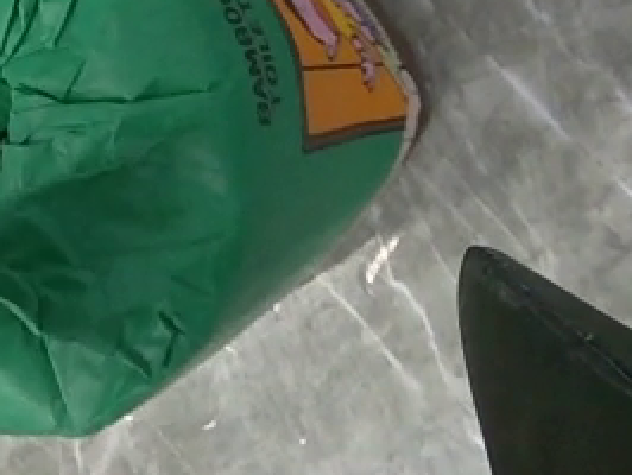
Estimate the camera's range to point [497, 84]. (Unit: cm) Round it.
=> 23 cm
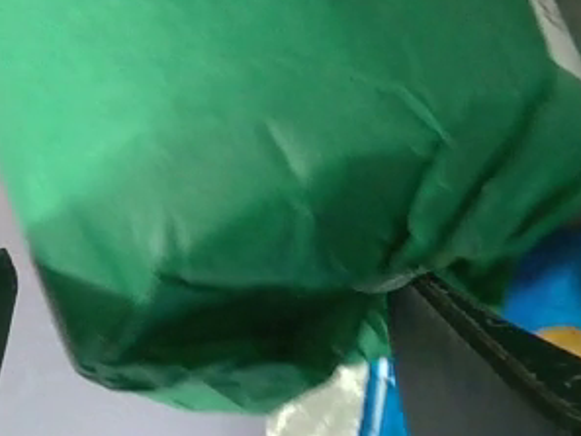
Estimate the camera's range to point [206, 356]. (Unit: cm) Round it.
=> 13 cm
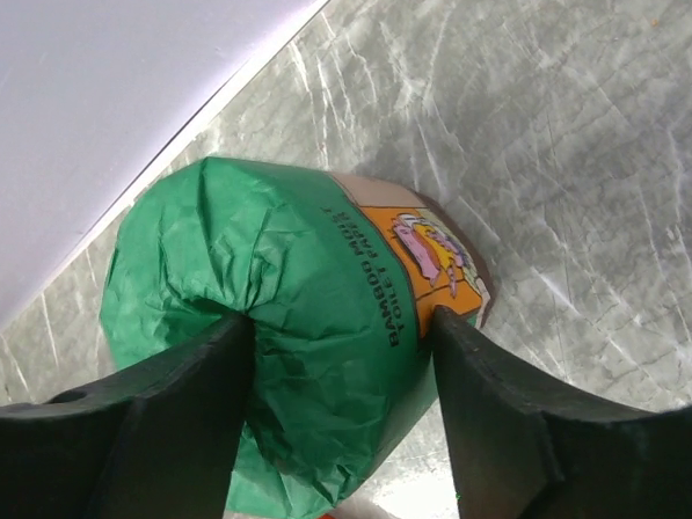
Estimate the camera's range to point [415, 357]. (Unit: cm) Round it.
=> 12 cm
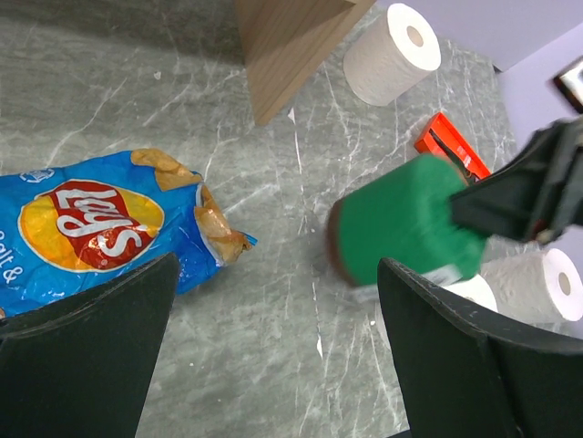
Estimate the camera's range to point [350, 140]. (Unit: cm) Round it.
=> 53 cm
